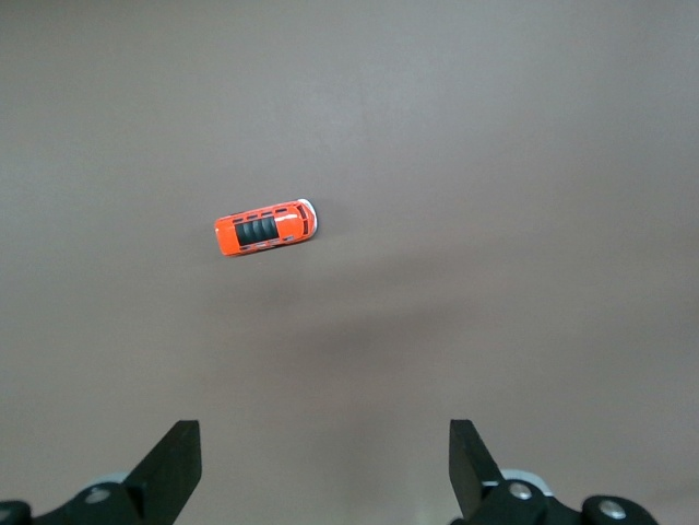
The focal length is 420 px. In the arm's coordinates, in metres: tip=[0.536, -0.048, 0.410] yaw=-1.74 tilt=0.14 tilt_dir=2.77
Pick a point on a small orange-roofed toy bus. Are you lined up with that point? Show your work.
Small orange-roofed toy bus: pixel (287, 223)
Going straight down, the gripper lands at: (354, 243)
Gap right in the picture ≈ -0.079 m
Gap up in the picture ≈ 0.033 m
Picture right, in the arm's axes = (cos(yaw), sin(yaw)) = (cos(-1.74), sin(-1.74)) = (-0.168, -0.986)
Picture up, in the arm's axes = (-sin(yaw), cos(yaw)) = (0.986, -0.168)
Move = gap right × picture right + gap up × picture up = -0.079 × (-0.168, -0.986) + 0.033 × (0.986, -0.168) = (0.046, 0.072) m
Target = tip + move = (0.536, -0.048) + (0.046, 0.072) = (0.582, 0.024) m
Length of the move = √(0.046² + 0.072²) = 0.085 m
Lined up (within 0.02 m)? 0.085 ≥ 0.02, so no
